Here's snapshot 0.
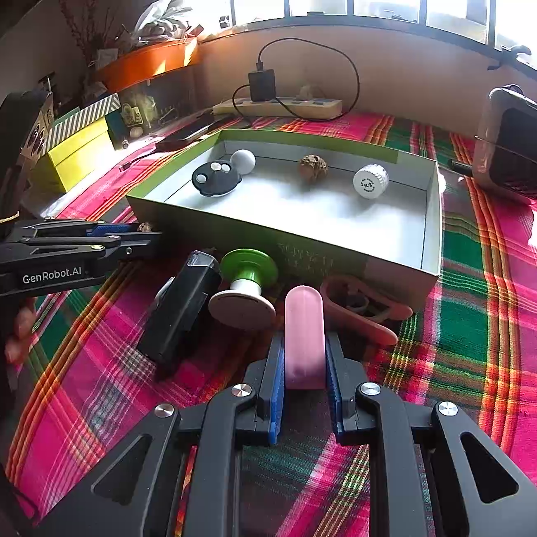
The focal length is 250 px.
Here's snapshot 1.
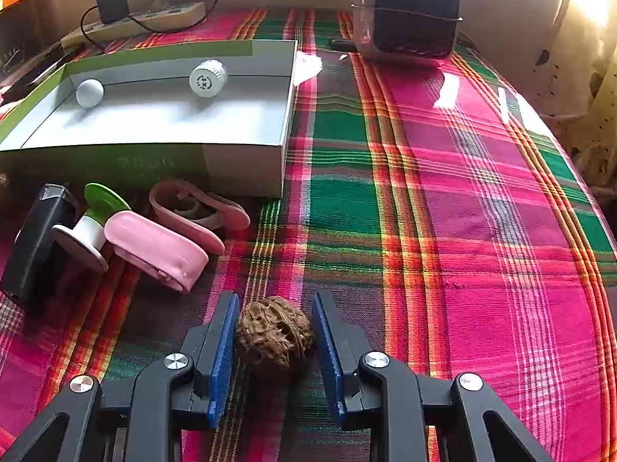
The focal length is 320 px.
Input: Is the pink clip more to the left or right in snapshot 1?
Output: Left
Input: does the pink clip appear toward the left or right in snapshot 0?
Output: Right
